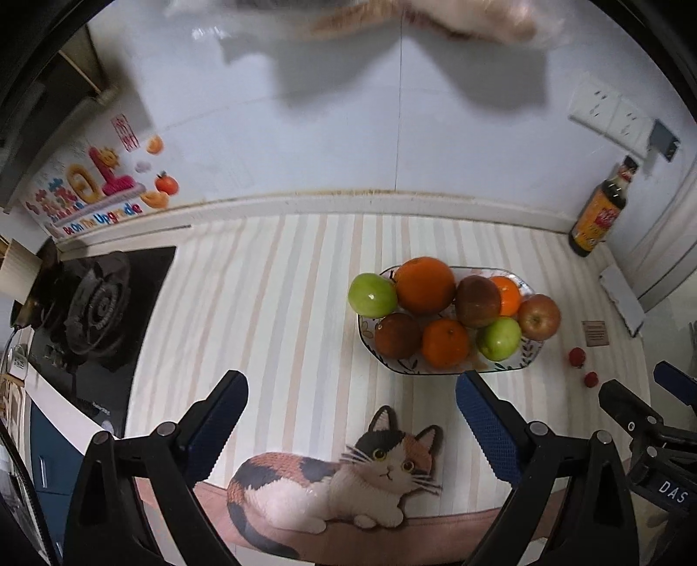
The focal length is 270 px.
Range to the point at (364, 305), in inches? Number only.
12.0

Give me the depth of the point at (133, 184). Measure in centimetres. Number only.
38.7

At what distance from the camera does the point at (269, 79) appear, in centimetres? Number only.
25.0

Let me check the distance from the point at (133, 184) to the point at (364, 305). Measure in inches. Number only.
21.2

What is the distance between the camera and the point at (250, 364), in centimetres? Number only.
34.3

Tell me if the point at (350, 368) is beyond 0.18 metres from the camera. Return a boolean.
true

